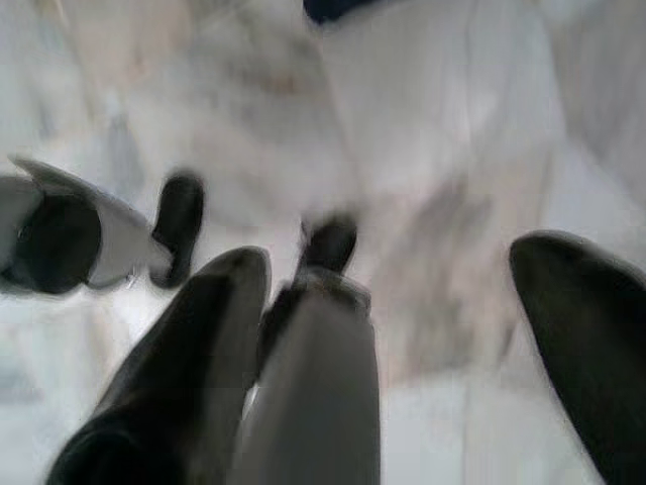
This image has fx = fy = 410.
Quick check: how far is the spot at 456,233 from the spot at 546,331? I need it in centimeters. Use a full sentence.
The segment joining the spot at 456,233 and the spot at 546,331 has a length of 56.1 centimeters.
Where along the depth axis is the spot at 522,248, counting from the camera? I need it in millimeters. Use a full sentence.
From the lens, the spot at 522,248 is about 94 millimeters away.
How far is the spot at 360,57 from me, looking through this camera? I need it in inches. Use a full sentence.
Looking through the camera, the spot at 360,57 is about 23.5 inches away.
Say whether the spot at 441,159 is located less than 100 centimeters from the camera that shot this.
yes
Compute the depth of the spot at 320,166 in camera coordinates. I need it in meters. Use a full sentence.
Relative to the camera, the spot at 320,166 sits at a depth of 0.622 meters.
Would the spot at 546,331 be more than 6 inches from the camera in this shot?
no
